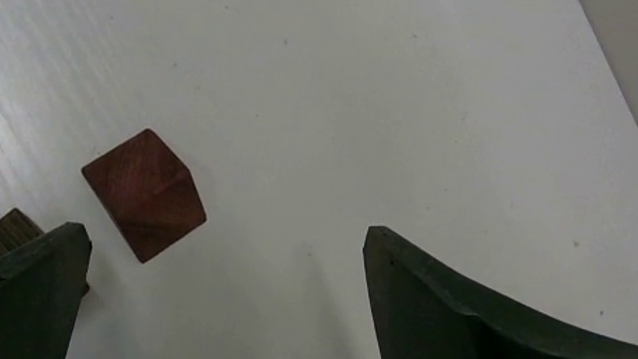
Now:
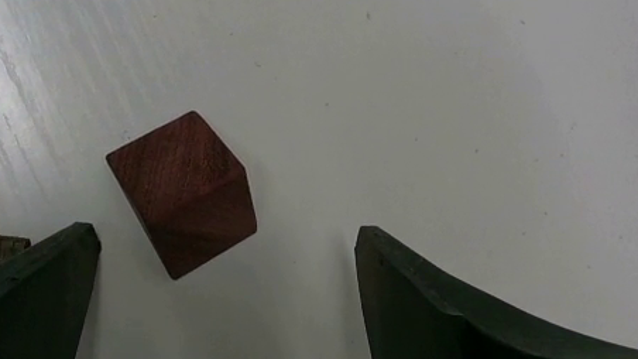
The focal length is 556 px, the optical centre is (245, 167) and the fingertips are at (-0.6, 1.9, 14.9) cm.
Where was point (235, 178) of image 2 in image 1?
[182, 179]
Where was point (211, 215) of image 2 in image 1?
[166, 209]
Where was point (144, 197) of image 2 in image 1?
[113, 198]
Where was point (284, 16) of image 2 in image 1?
[217, 47]
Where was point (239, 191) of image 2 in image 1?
[186, 189]
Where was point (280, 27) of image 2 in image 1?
[214, 57]
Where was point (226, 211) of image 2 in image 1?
[178, 205]
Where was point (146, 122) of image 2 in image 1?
[110, 140]
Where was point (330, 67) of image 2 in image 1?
[259, 86]
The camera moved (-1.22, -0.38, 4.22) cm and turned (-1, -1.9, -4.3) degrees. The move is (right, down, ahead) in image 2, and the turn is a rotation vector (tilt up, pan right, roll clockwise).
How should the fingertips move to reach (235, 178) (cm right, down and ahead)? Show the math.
Same point in image 1: (182, 179)
Lens distortion: small
With the camera's turn undone = (182, 179) rotated by (1, 1.9, 4.3) degrees = (200, 165)
Shift in x = 200 - 235 = -35 px
Pixels from centre = 200 - 245 = -45 px
Depth = (focal length * move right - pixels from centre * move ahead) / shift = (556 * (-1.22) - (-45) * 4.22) / (-35) = (-678.32 - (-189.9)) / (-35) = -488.42 / (-35) = 14.0 cm
Right of the camera = (x - centre x) * depth / focal length = (235 - 245) * 14.0 / 556 = -0.3 cm
Down from the camera = (y - centre y) * depth / focal length = (178 - 167) * 14.0 / 556 = 0.3 cm
From the fingertips = (right, down, depth) - fingertips = (-0.3, 0.3, 14.0) - (-0.6, 1.9, 14.9) = (0.3, -1.6, -0.9) cm
Would the fingertips close on that exact spot? no
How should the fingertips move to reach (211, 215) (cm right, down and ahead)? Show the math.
Same point in image 1: (166, 209)
Lens distortion: small
With the camera's turn undone = (166, 209) rotated by (1, 1.9, 4.3) degrees = (182, 194)
Shift in x = 182 - 211 = -29 px
Pixels from centre = 182 - 245 = -63 px
Depth = (focal length * move right - pixels from centre * move ahead) / shift = (556 * (-1.22) - (-63) * 4.22) / (-29) = (-678.32 - (-265.86)) / (-29) = -412.46 / (-29) = 14.2 cm
Right of the camera = (x - centre x) * depth / focal length = (211 - 245) * 14.2 / 556 = -0.9 cm
Down from the camera = (y - centre y) * depth / focal length = (215 - 167) * 14.2 / 556 = 1.2 cm
From the fingertips = (right, down, depth) - fingertips = (-0.9, 1.2, 14.2) - (-0.6, 1.9, 14.9) = (-0.3, -0.7, -0.7) cm
Would the fingertips close on that exact spot? yes
